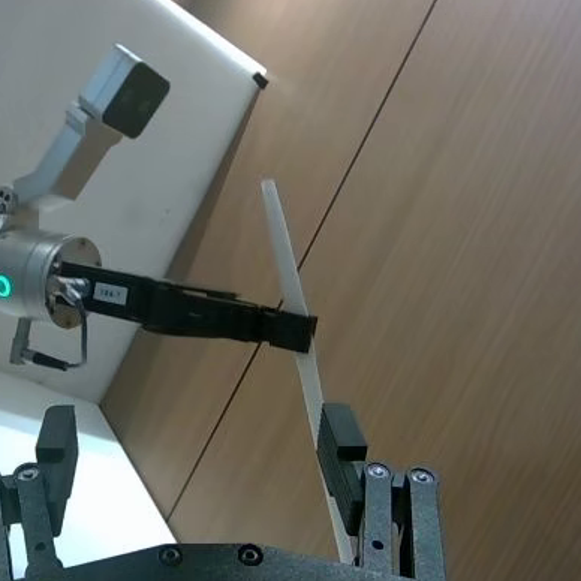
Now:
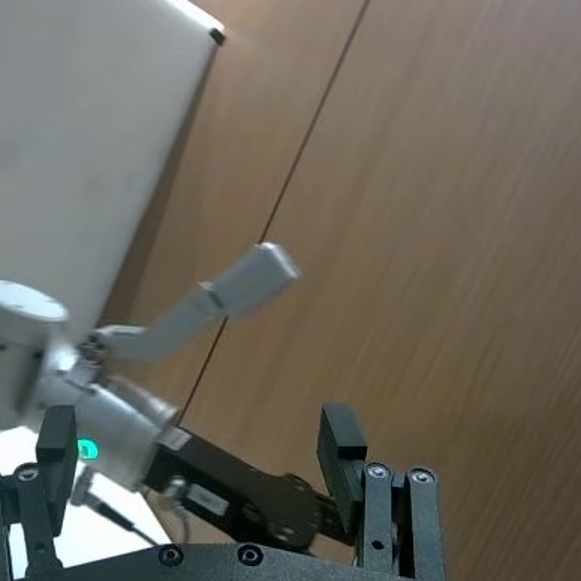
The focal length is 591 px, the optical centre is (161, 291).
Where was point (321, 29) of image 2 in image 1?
[362, 77]
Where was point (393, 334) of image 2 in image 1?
[420, 373]
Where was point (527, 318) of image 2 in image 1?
[553, 364]
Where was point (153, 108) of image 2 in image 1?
[195, 144]
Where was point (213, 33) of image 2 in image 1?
[256, 77]
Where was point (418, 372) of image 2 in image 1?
[444, 411]
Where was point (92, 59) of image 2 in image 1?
hidden
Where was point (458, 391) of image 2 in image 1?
[483, 432]
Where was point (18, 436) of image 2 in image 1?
hidden
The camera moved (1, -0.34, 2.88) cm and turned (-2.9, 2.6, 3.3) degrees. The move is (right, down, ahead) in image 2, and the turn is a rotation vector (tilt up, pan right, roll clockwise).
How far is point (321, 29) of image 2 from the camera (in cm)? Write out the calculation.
In image 1: (362, 77)
Lens distortion: small
Without the rotation = (362, 77) rotated by (2.9, -2.6, -3.3) degrees = (323, 35)
Shift in y = 35 - 29 = 6 px, too small to triangulate
Depth ~ 74.8 cm
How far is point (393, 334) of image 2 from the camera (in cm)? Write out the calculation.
In image 1: (420, 373)
Lens distortion: small
Without the rotation = (420, 373) rotated by (2.9, -2.6, -3.3) degrees = (391, 328)
Shift in y = 328 - 334 = -6 px, too small to triangulate
Depth ~ 52.4 cm
